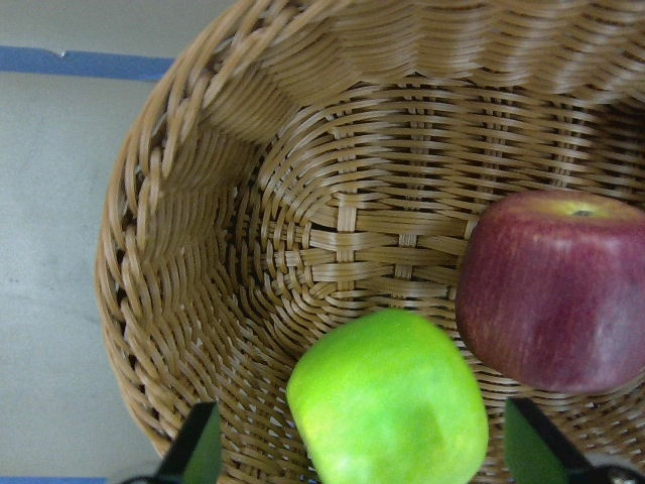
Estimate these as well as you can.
The gripper's remaining advance to be level with the red apple at (549, 305) is 0.011 metres.
In the end effector's frame, the red apple at (549, 305)'s up/down displacement from the approach line is 0.035 metres up.
The lateral offset of the red apple at (549, 305) from the gripper fingertips is 0.069 metres to the right.
